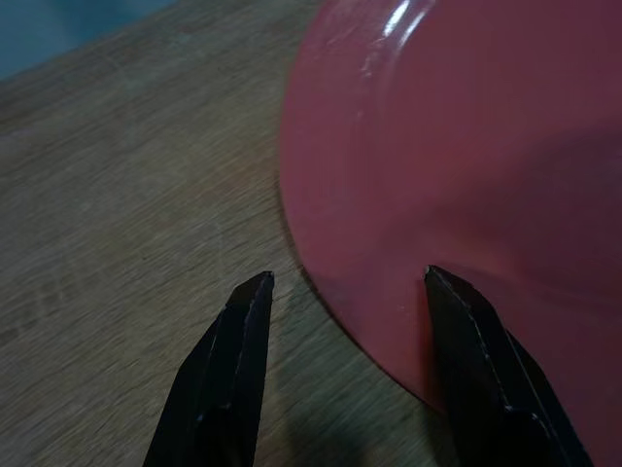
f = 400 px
Comparing how far point (x=137, y=273) and point (x=348, y=299) are from the camera, the nearer is point (x=348, y=299).
Point (x=343, y=27) has a depth from the camera of 14.6 centimeters.
The distance between the lens and point (x=251, y=430) is 8.2 centimeters.
Comparing how far point (x=605, y=311) and point (x=123, y=212) are from the camera, the nearer is point (x=605, y=311).
From where the picture was taken, point (x=479, y=394) is about 7.5 centimeters away.
Point (x=123, y=212) and point (x=137, y=273) sit about 2.9 centimeters from each other.
